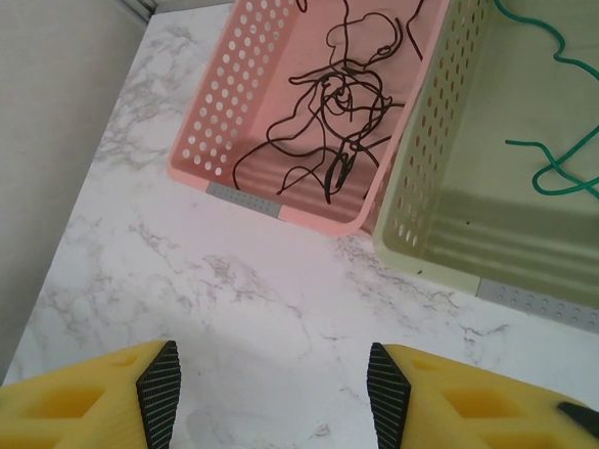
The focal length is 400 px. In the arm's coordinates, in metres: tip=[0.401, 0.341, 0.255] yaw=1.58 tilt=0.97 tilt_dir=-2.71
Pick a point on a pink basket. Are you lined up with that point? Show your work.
Pink basket: at (270, 42)
Going straight down, the gripper lands at: (451, 370)
Error right in the image ~ -0.125 m
Error up in the image ~ 0.332 m
Image right, in the arm's axes = (cos(yaw), sin(yaw)) = (cos(1.58), sin(1.58)) = (-0.009, 1.000)
Image up, in the arm's axes = (-sin(yaw), cos(yaw)) = (-1.000, -0.009)
Move = error right * image right + error up * image up = -0.125 * (-0.009, 1.000) + 0.332 * (-1.000, -0.009) = (-0.331, -0.128) m
Goal = tip + move = (0.401, 0.341) + (-0.331, -0.128) = (0.070, 0.213) m
Length of the move = sqrt((-0.331)**2 + (-0.128)**2) = 0.355 m
Lined up (within 0.02 m)? 0.355 >= 0.02, so no
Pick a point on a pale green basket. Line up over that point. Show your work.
Pale green basket: at (466, 223)
Going straight down, the gripper lands at: (451, 370)
Error right in the image ~ 0.028 m
Error up in the image ~ 0.103 m
Image right, in the arm's axes = (cos(yaw), sin(yaw)) = (cos(1.58), sin(1.58)) = (-0.009, 1.000)
Image up, in the arm's axes = (-sin(yaw), cos(yaw)) = (-1.000, -0.009)
Move = error right * image right + error up * image up = 0.028 * (-0.009, 1.000) + 0.103 * (-1.000, -0.009) = (-0.103, 0.027) m
Goal = tip + move = (0.401, 0.341) + (-0.103, 0.027) = (0.298, 0.368) m
Length of the move = sqrt((-0.103)**2 + 0.027**2) = 0.106 m
Lined up before moving (within 0.02 m)? 0.106 >= 0.02, so no
